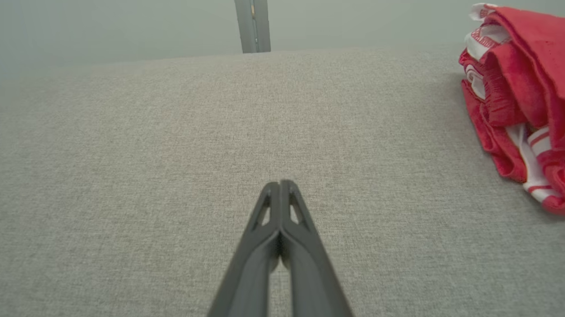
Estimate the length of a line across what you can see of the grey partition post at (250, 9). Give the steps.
True size ≈ 7.3 cm
Endpoints: (236, 10), (267, 8)
Size in the image = √((267 - 236)² + (10 - 8)²) = 31 px
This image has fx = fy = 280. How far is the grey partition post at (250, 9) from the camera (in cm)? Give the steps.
Distance = focal length · true size / size in the image = 280 · 7.3 / 31 = 65.9 cm
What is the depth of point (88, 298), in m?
0.155
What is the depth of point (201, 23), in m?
0.669
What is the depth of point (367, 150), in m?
0.217
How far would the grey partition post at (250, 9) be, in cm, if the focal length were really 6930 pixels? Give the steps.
Distance = focal length · true size / size in the image = 6930 · 7.3 / 31 = 1631.9 cm
